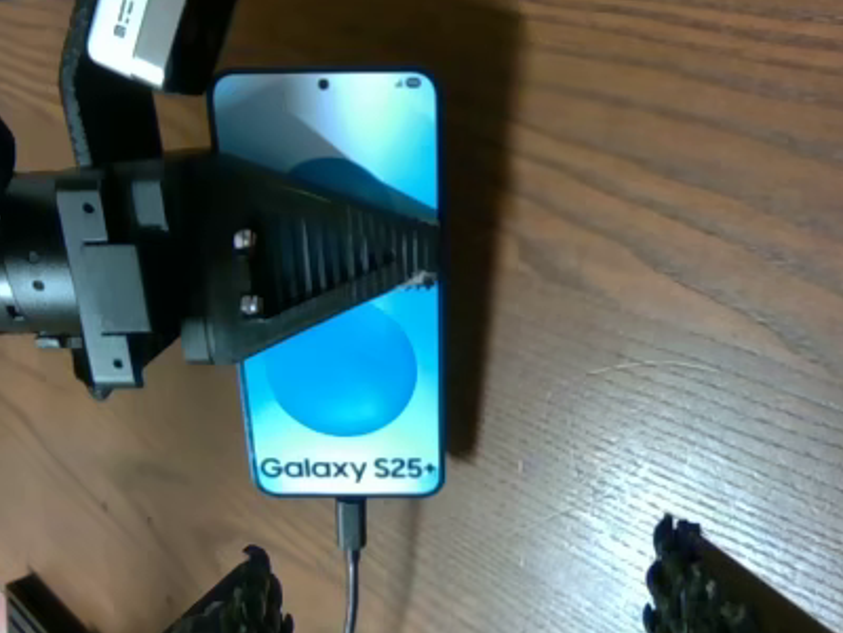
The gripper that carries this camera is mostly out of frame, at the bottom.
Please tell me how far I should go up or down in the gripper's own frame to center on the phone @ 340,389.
down by 0.045 metres
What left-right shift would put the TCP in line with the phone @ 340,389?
left by 0.039 metres
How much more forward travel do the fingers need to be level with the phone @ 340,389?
about 0.150 metres
